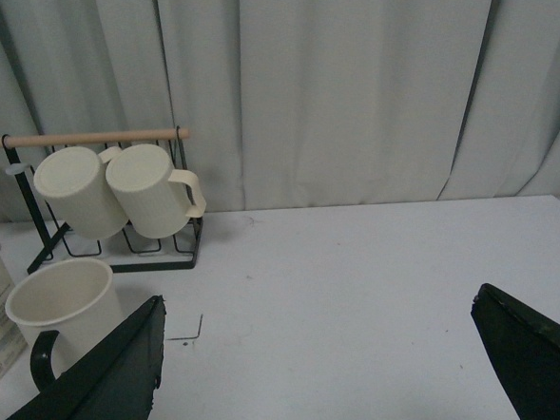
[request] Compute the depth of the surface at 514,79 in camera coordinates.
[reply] The surface at 514,79 sits about 52.2cm away.
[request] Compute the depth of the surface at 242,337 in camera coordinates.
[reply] The surface at 242,337 sits about 41.5cm away.
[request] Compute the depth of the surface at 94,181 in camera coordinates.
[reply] The surface at 94,181 sits about 42.0cm away.
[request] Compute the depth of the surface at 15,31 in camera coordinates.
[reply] The surface at 15,31 sits about 46.7cm away.
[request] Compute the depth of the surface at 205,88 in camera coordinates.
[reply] The surface at 205,88 sits about 50.2cm away.
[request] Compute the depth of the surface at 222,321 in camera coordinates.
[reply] The surface at 222,321 sits about 43.6cm away.
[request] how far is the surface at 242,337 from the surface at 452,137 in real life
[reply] Just about 42.3cm.
